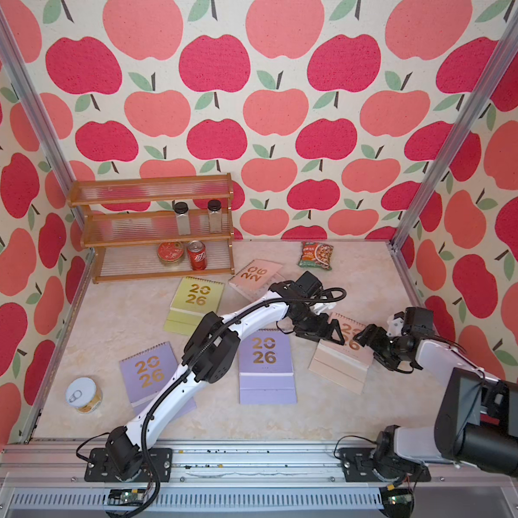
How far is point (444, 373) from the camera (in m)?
0.550
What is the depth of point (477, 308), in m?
0.875
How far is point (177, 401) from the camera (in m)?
0.651
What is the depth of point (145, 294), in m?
1.076
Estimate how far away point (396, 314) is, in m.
0.880
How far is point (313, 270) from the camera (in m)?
1.138
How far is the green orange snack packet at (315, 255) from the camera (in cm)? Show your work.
Edge pixels: (299, 253), (331, 257)
Physical size ≈ 11.4 cm
Size in the image = √((331 − 299)² + (257 − 253)²) = 32 px
Focal length ≈ 320 px
Depth = focal length × physical size / size in the image = 320 × 11.4 / 32 = 114.0 cm
